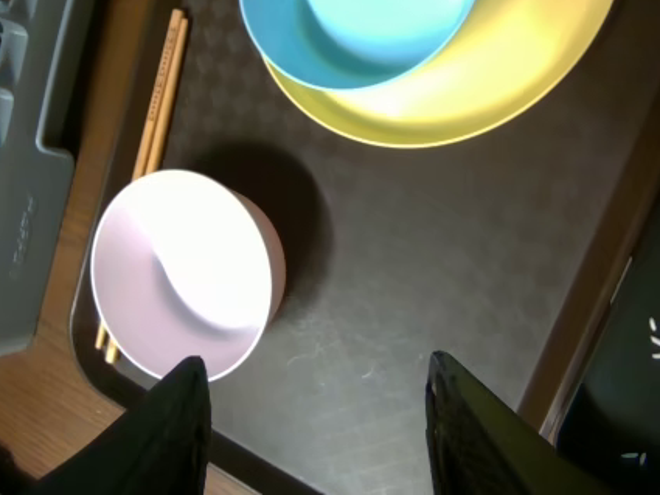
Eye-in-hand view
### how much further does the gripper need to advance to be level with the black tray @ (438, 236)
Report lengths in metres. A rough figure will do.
0.17

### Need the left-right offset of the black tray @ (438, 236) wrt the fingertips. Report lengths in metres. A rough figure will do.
0.07 right

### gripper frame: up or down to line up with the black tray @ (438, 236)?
down

